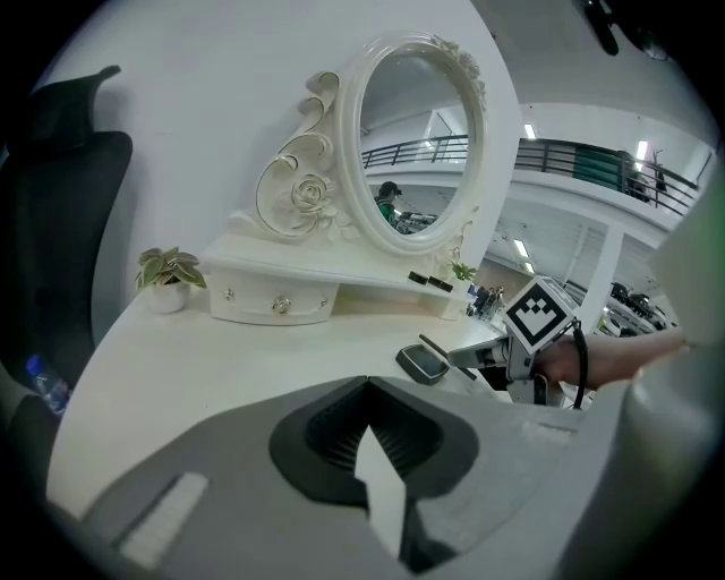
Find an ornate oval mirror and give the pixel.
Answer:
[414,136]

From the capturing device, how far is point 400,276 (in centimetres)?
40.3

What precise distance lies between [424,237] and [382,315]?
266mm

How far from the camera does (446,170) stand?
2738 millimetres

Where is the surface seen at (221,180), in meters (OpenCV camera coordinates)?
(-0.276, -0.217, 0.238)

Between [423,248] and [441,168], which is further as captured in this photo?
[441,168]

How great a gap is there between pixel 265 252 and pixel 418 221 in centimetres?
398.9

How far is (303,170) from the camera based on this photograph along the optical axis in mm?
244

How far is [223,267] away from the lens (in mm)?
160

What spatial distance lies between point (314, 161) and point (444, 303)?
49.8 cm

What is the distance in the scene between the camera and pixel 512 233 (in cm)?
318.6

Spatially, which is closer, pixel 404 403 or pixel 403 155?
pixel 404 403

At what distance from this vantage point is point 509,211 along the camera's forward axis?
2654 mm

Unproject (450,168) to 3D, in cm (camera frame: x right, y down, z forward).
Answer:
(166.6, -241.1, 268.0)

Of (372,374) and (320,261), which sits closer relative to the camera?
(372,374)

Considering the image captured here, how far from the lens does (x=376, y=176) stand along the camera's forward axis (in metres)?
4.116

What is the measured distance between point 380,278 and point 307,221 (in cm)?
16.7

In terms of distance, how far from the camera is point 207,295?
178mm
